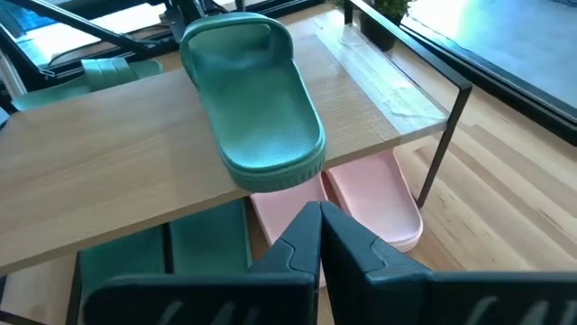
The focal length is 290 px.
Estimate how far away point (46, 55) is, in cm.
67.1
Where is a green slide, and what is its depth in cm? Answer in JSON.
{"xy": [237, 43], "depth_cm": 28.9}
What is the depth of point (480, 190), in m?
0.360
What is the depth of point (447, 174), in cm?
38.0
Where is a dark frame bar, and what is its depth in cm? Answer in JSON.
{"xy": [434, 61], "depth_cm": 25.1}
